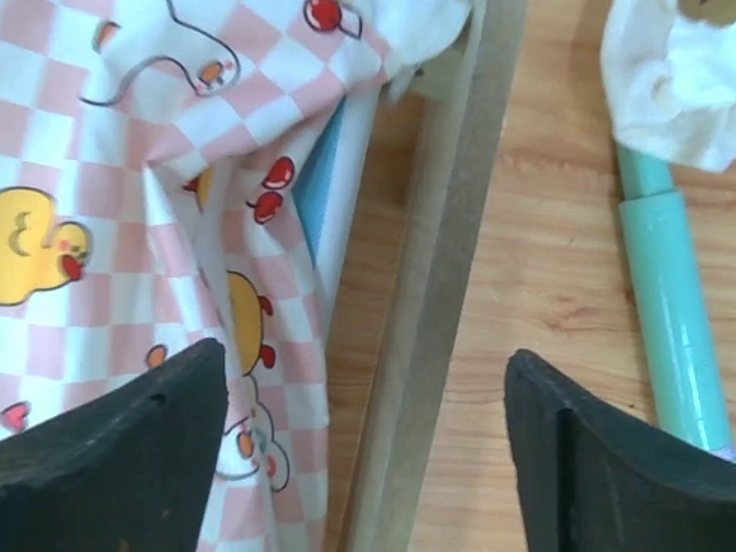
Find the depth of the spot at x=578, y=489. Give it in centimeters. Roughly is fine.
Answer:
It's 9 centimeters away.
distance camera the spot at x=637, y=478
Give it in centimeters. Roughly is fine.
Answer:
I'd estimate 7 centimeters.
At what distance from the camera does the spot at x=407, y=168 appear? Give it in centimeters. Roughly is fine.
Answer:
Around 34 centimeters.
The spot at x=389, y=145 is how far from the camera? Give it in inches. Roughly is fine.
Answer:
Looks like 13 inches.
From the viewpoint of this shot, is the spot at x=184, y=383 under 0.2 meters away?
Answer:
Yes.
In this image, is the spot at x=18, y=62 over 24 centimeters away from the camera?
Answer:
No.
